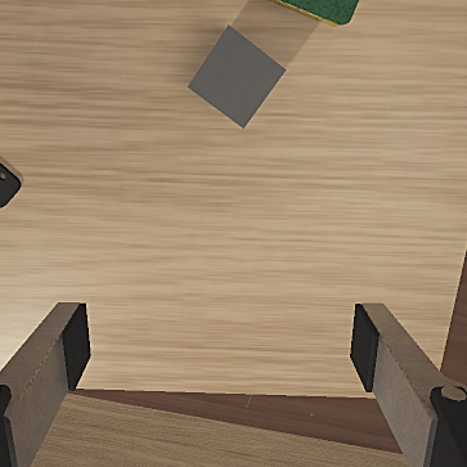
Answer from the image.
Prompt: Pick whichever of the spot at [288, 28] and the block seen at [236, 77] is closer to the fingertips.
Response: the block seen at [236, 77]

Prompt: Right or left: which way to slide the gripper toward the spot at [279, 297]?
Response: right

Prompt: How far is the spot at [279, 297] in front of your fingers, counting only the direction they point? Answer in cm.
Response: about 12.8 cm

